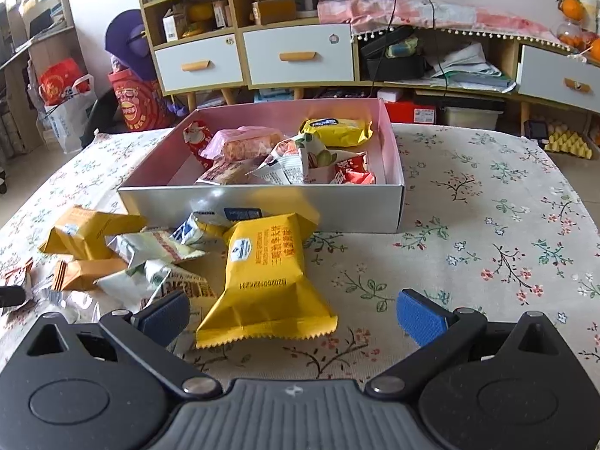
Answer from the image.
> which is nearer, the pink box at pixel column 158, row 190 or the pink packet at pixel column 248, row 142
The pink box
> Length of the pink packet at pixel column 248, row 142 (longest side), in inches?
About 3.6 in
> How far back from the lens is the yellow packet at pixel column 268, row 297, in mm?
About 161 mm
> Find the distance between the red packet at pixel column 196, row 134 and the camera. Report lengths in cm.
About 33.8 cm
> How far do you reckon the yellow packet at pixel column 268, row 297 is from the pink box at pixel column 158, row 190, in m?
About 0.154 m
